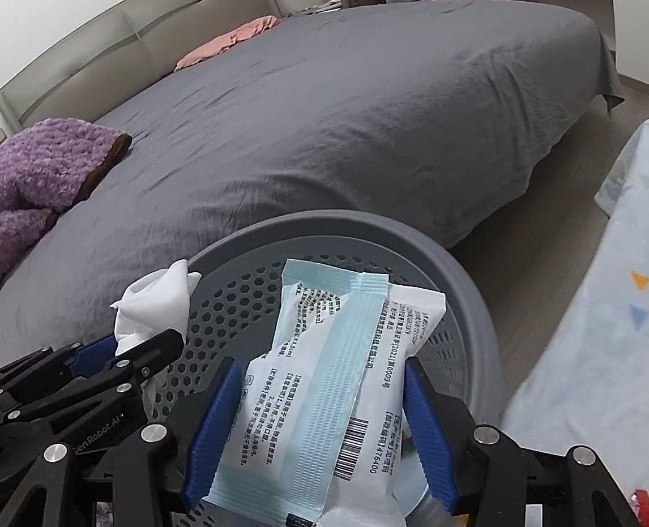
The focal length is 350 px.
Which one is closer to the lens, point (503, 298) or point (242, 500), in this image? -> Point (242, 500)
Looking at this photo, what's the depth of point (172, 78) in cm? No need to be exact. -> Approximately 150 centimeters
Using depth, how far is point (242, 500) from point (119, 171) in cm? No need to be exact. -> Approximately 62 centimeters
